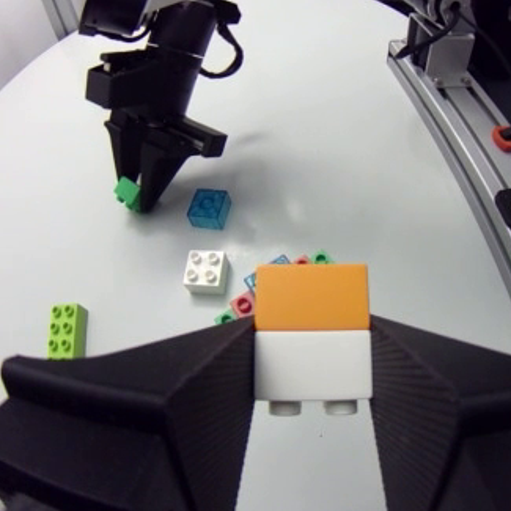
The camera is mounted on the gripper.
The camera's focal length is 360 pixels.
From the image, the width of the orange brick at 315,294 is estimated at 1.8cm.
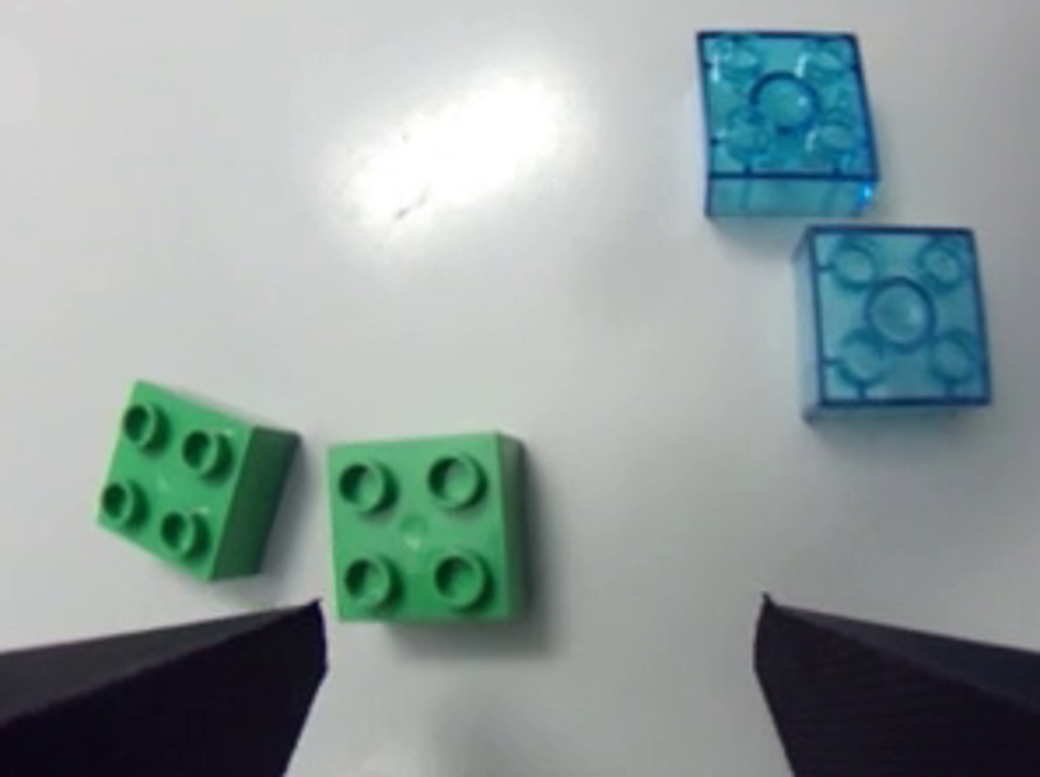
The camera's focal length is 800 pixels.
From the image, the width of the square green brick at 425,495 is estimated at 3.3cm.
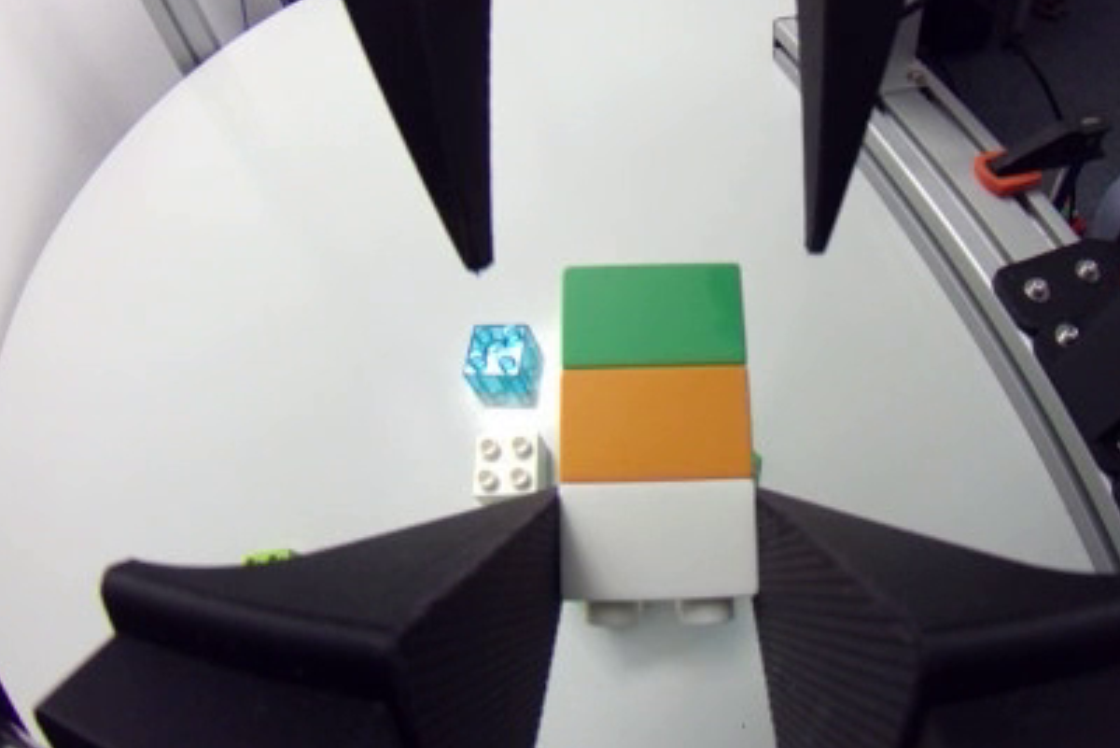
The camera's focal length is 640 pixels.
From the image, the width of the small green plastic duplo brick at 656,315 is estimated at 1.7cm.
